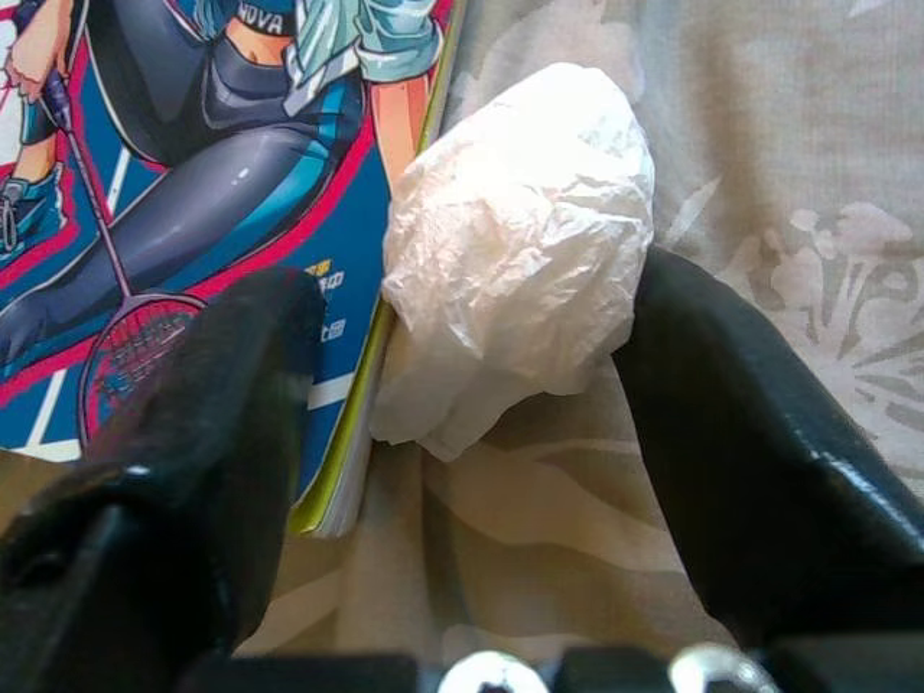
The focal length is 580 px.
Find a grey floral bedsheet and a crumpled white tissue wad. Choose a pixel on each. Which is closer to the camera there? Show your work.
Grey floral bedsheet: at (767, 172), depth ≈ 11.3 cm
Crumpled white tissue wad: at (520, 246), depth ≈ 7.7 cm
Depths: 7.7 < 11.3
Answer: crumpled white tissue wad
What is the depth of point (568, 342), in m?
0.083
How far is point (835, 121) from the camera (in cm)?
11.2
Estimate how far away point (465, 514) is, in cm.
11.4
